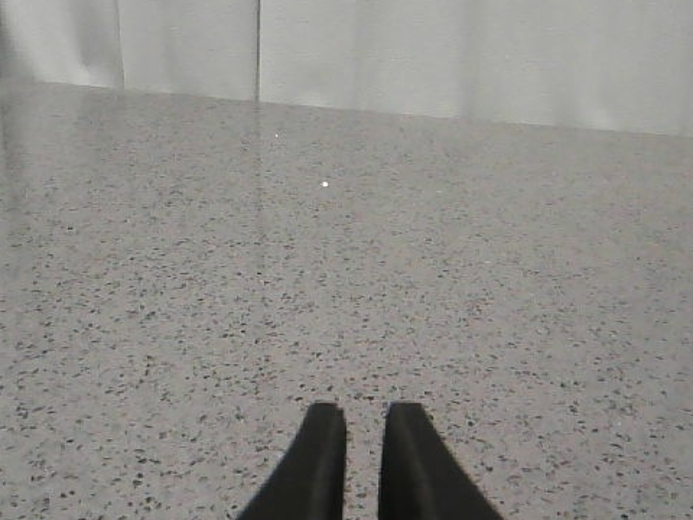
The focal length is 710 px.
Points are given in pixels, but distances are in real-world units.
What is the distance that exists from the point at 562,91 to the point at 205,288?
407 millimetres

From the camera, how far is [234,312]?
0.31m

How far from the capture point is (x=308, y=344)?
28.8 centimetres

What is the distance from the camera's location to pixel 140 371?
0.873 feet

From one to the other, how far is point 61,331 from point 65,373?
30mm

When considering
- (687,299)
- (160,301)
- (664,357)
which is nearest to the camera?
(664,357)

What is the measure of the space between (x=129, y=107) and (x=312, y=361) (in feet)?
1.30

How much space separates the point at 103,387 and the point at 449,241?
0.20 meters

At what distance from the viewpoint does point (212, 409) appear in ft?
0.81

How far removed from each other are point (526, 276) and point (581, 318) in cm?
4.2

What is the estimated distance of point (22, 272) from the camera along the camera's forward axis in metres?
0.33

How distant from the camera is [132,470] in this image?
221 mm

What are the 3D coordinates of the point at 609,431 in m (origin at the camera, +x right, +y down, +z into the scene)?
(0.092, 0.059, 0.247)

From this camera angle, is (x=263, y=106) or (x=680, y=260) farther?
(x=263, y=106)

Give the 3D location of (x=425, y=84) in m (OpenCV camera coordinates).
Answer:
(0.068, -0.152, 0.612)

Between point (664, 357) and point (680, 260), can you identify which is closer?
point (664, 357)

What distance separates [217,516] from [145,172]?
29.9 centimetres

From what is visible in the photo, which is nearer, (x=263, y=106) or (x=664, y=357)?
(x=664, y=357)

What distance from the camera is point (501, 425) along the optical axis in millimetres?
247

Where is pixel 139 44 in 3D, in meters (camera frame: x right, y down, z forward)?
(-0.179, -0.187, 0.624)

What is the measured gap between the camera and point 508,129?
595 mm

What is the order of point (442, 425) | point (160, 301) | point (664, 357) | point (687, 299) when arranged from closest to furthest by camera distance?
point (442, 425) < point (664, 357) < point (160, 301) < point (687, 299)

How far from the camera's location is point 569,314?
1.046ft
